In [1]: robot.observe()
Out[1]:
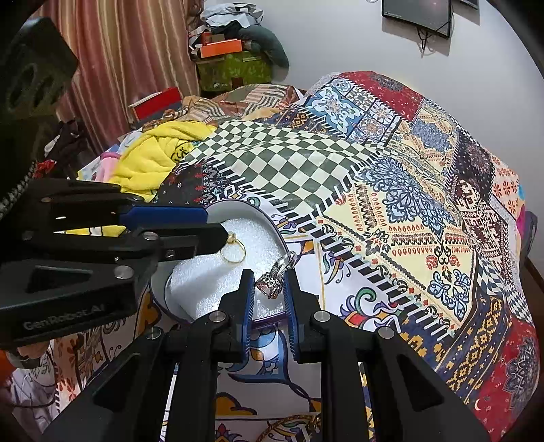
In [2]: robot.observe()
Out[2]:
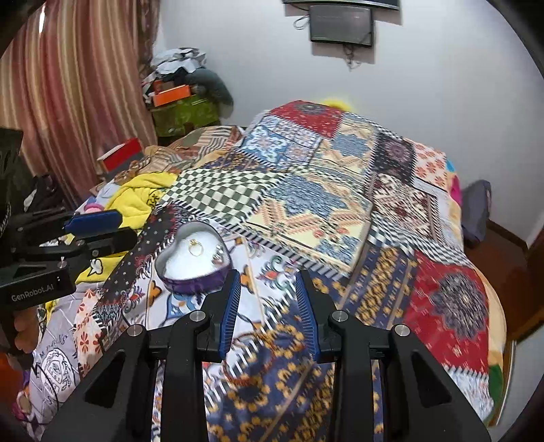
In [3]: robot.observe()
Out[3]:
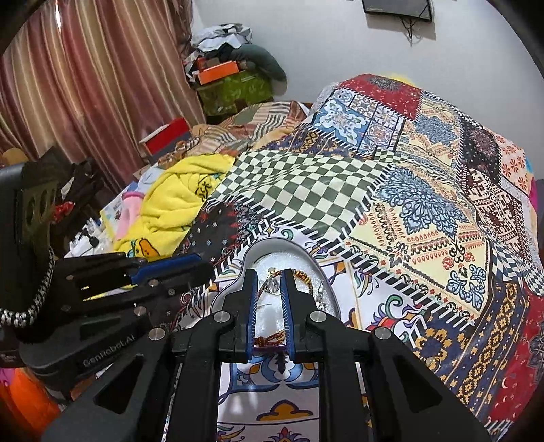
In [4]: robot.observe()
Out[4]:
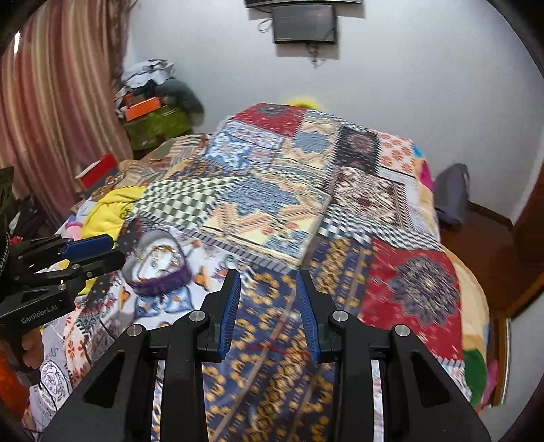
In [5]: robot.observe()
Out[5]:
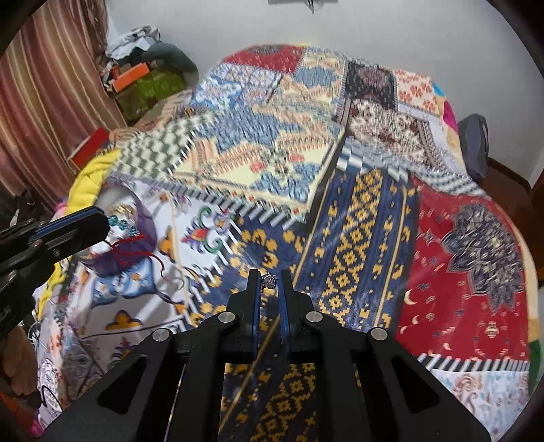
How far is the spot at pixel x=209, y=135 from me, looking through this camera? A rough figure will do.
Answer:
Approximately 9 inches.
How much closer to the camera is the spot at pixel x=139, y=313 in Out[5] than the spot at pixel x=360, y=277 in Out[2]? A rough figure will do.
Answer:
4 inches.
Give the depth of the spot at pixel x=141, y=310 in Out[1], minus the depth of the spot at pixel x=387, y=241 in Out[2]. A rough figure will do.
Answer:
-6 inches.
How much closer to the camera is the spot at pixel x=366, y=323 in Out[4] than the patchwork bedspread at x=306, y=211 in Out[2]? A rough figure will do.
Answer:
4 inches.
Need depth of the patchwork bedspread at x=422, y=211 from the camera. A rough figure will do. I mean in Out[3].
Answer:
Approximately 7 inches.
